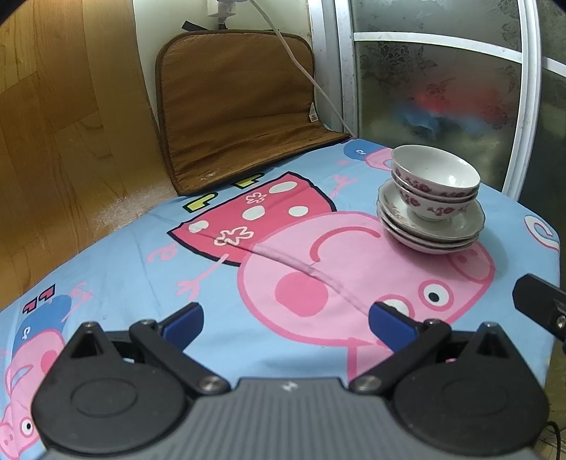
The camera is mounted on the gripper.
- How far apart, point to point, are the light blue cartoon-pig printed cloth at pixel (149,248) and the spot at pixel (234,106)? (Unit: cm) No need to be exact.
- 31 centimeters
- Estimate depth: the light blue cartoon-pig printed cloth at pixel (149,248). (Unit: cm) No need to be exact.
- 29 centimeters
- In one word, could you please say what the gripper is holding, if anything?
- Nothing
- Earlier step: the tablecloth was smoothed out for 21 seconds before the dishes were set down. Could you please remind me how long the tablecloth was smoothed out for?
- 21 seconds
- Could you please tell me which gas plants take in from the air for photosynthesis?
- Plants take in carbon dioxide for photosynthesis.
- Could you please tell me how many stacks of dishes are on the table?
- There is one stack of dishes on the table.
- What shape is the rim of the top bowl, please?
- The rim of the top bowl is round.
